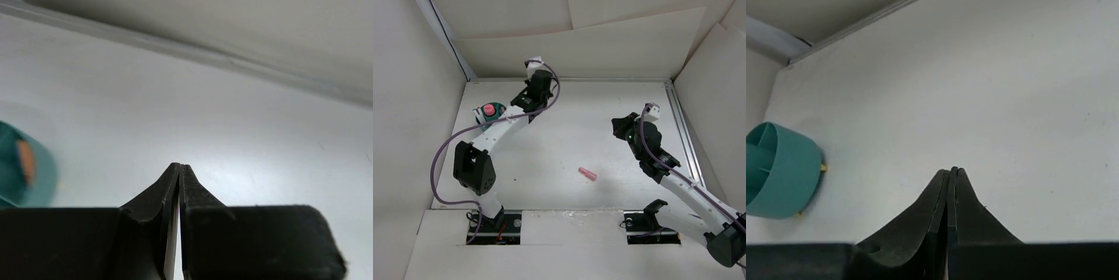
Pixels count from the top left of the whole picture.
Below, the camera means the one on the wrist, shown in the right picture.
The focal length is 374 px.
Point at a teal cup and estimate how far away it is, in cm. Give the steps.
Pixel: (785, 174)
Edges: (758, 215), (791, 130)
Apparent size = sqrt((791 - 758)**2 + (215 - 130)**2) = 91 px
Physical size ~ 13.3 cm
Distance = focal length * physical size / apparent size = 374 * 13.3 / 91 = 54.7 cm
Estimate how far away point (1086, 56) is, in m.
0.416
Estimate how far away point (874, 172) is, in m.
0.549
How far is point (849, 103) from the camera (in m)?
0.653
